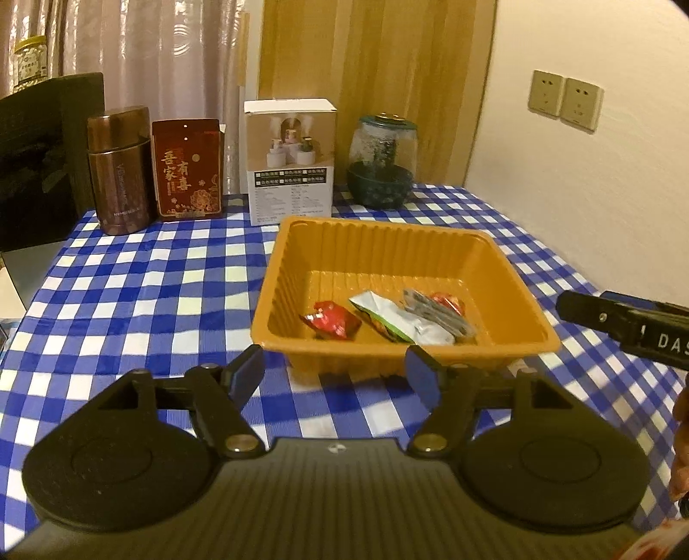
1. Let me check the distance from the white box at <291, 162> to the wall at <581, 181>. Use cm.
51.0 centimeters
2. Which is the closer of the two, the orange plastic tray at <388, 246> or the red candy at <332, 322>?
the red candy
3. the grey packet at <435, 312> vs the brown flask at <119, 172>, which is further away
the brown flask
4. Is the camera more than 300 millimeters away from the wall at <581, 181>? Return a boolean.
true
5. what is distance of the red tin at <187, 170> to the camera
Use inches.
17.3 inches
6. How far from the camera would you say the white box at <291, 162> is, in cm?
45.3 centimeters
